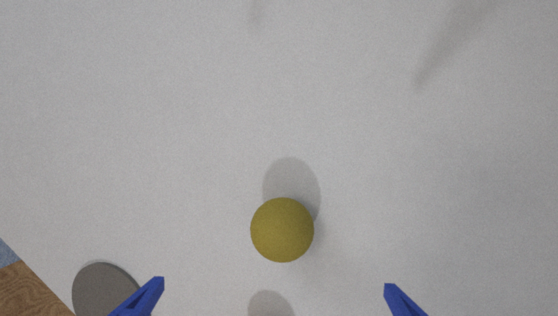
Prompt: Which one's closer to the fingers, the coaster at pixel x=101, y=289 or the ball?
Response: the ball

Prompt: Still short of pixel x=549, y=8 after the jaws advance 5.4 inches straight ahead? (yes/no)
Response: no

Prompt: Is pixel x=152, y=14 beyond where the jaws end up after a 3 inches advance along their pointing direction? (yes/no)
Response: yes

